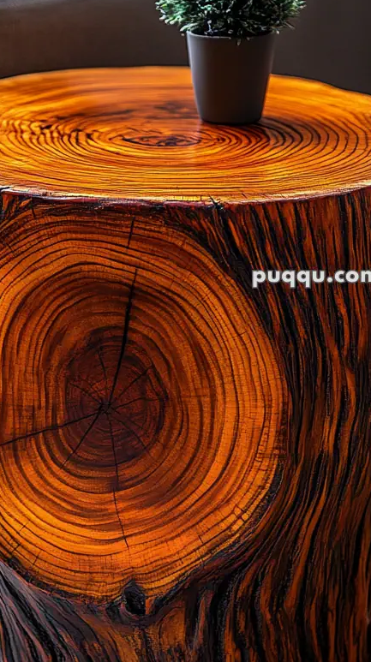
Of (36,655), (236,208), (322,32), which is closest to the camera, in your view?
(236,208)

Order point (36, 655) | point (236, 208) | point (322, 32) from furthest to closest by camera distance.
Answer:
point (322, 32) > point (36, 655) > point (236, 208)

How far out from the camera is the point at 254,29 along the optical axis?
104 cm

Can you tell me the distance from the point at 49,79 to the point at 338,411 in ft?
1.39

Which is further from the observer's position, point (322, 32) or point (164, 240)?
point (322, 32)

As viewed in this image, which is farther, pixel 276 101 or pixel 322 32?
pixel 322 32

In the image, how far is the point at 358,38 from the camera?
149 centimetres

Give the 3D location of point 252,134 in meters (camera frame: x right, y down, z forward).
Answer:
(0.05, -0.15, 1.05)

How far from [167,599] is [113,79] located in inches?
18.5

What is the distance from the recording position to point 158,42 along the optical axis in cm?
138

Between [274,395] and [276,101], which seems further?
[276,101]

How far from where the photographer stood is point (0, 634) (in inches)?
42.2

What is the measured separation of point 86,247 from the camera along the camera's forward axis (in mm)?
905

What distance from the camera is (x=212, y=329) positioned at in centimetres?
92

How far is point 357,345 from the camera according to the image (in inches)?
37.3

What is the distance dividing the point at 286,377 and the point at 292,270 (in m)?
0.07

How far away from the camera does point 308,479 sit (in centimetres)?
96

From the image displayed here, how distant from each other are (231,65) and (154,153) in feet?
0.34

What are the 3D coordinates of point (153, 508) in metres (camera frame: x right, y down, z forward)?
(-0.02, 0.12, 0.96)

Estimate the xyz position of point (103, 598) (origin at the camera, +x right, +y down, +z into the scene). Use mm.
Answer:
(-59, 190, 982)

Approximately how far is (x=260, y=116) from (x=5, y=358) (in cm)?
30

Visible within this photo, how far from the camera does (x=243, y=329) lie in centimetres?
92

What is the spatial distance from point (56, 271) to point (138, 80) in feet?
1.11
